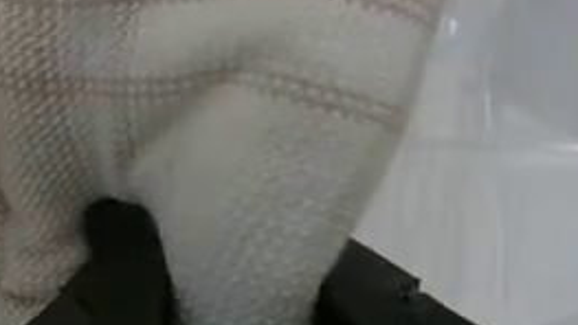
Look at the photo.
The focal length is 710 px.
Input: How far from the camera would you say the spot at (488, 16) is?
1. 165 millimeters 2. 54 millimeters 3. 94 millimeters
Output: 1
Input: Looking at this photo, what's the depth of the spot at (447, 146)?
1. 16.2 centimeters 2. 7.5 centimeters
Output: 1
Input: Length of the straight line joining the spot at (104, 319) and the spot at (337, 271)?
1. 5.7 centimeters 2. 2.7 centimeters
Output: 2
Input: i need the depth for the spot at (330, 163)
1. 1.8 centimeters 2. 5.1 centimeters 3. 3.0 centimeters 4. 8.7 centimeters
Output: 4
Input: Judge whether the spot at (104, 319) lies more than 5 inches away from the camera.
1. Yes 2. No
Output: 2
